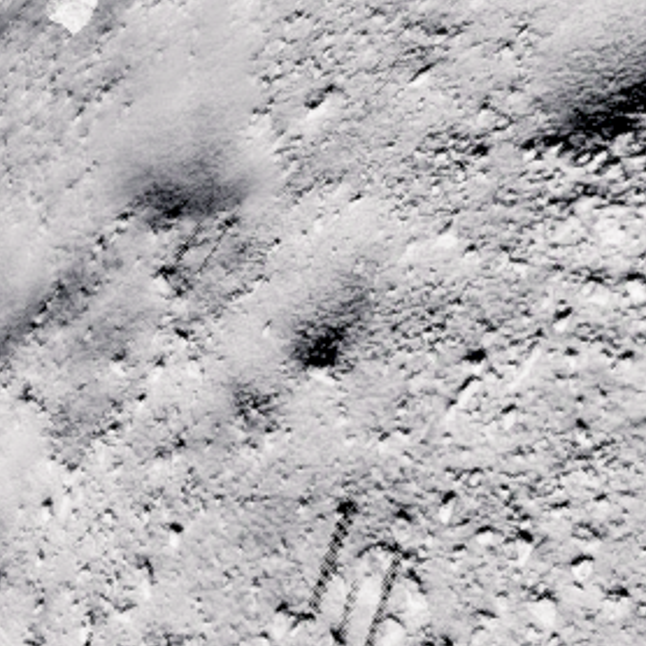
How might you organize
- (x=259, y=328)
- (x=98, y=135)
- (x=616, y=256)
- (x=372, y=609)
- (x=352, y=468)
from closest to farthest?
(x=616, y=256) < (x=372, y=609) < (x=352, y=468) < (x=259, y=328) < (x=98, y=135)

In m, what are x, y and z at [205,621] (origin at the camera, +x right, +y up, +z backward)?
(-0.37, -0.98, -2.94)

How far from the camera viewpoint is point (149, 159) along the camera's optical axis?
4.13 m

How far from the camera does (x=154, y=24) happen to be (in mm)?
4668

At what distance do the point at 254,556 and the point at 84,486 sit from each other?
3.79 ft

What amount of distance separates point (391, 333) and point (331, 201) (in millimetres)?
690

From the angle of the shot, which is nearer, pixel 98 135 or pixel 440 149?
pixel 440 149

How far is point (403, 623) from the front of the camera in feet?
7.74

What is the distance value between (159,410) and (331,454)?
1.04 meters

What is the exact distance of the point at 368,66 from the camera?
3079 mm

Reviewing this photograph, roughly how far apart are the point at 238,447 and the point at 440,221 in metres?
1.16

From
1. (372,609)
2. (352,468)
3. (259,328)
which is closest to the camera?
(372,609)

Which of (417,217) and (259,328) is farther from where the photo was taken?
(259,328)

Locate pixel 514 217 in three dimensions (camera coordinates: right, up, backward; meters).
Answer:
(0.64, 0.35, -2.37)

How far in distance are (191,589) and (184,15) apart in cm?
312

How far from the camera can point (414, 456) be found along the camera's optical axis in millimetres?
2454

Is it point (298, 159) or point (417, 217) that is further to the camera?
point (298, 159)

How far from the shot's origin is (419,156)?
8.99 ft

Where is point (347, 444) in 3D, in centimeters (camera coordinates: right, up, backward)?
(10, -38, -266)

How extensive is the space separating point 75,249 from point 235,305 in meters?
1.53

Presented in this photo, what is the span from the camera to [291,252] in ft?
10.2

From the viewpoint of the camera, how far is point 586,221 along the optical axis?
7.15 ft

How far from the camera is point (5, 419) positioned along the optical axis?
172 inches
